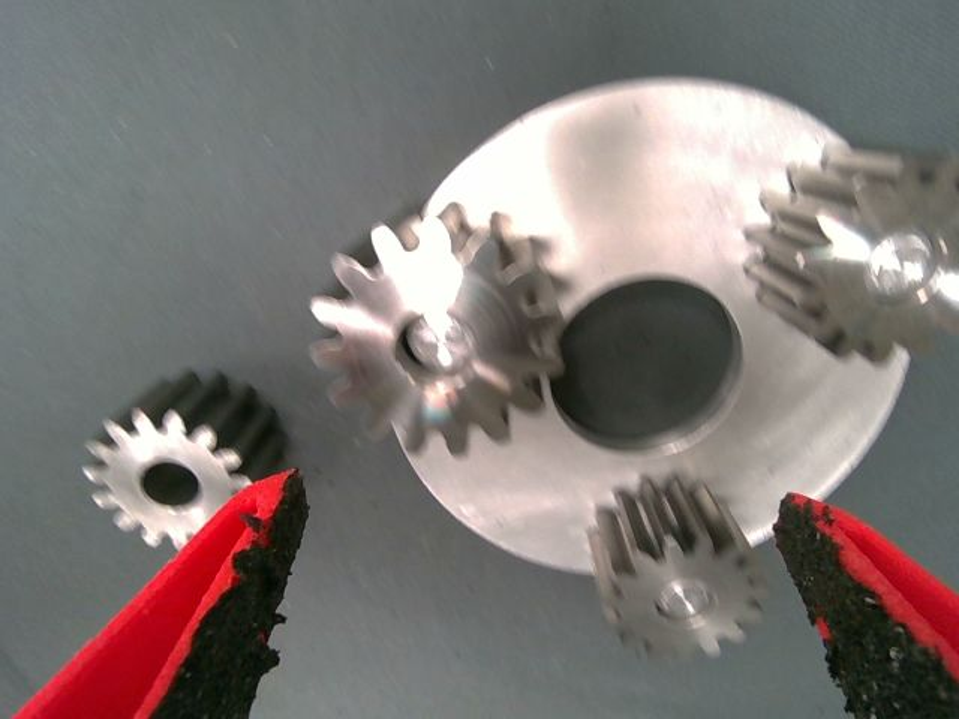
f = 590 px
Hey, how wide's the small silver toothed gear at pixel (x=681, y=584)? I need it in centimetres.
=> ~4.0 centimeters
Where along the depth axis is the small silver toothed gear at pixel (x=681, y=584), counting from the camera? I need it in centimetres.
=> ~14.9 centimeters
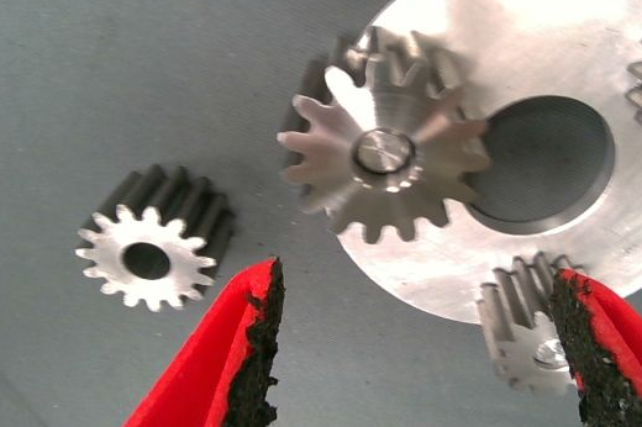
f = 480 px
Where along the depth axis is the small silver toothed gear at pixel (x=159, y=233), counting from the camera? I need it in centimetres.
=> ~14.6 centimeters
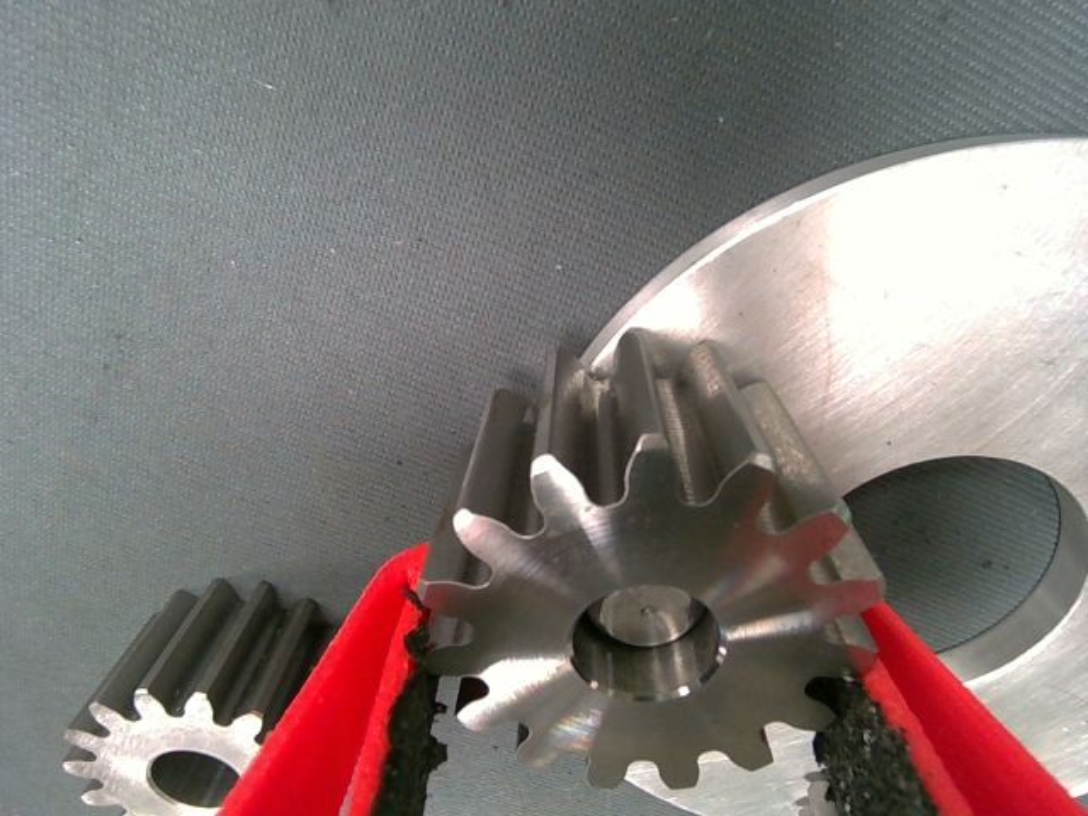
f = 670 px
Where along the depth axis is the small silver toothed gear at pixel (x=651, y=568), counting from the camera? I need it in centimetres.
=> ~6.7 centimeters
